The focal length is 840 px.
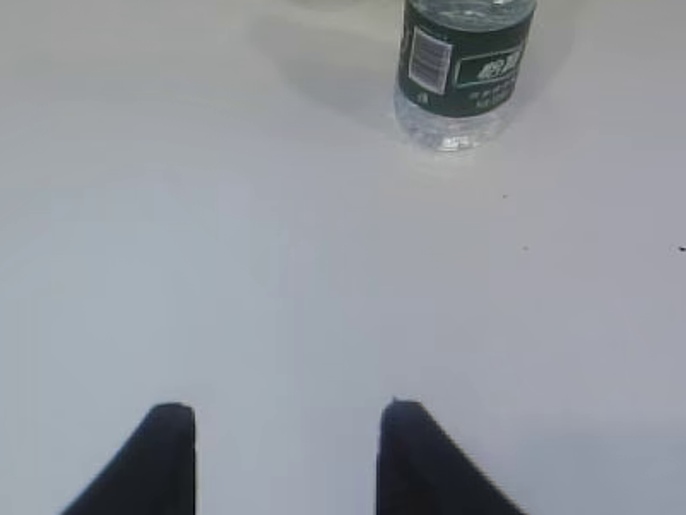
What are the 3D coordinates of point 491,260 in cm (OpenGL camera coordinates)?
(7.0, -0.2, -40.8)

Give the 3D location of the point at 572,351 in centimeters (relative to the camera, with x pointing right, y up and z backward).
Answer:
(10.0, -4.1, -38.2)

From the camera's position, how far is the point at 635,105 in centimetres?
47.2

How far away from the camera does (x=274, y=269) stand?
0.400m

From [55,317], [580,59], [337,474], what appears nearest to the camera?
[337,474]

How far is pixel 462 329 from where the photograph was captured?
0.386m

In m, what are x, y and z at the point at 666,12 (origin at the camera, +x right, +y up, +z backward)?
(0.189, 0.145, -0.517)

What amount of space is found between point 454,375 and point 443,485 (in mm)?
281

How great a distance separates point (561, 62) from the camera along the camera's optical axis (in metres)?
0.490

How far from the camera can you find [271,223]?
41.5cm

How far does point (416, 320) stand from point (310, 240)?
2.59 inches

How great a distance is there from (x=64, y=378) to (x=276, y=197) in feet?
0.451

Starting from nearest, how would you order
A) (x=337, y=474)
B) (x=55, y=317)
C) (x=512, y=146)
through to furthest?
1. (x=337, y=474)
2. (x=55, y=317)
3. (x=512, y=146)

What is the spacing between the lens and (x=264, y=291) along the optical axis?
39.3 centimetres

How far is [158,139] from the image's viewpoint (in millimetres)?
445

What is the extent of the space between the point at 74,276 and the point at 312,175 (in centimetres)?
13.0

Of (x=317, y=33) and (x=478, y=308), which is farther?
(x=317, y=33)

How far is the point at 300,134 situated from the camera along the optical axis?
0.451 m

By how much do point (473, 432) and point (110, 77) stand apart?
0.917ft

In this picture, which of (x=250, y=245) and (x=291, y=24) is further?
(x=291, y=24)

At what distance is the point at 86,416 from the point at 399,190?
0.618 ft

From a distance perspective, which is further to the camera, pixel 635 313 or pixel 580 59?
pixel 580 59

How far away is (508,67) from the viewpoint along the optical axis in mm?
406
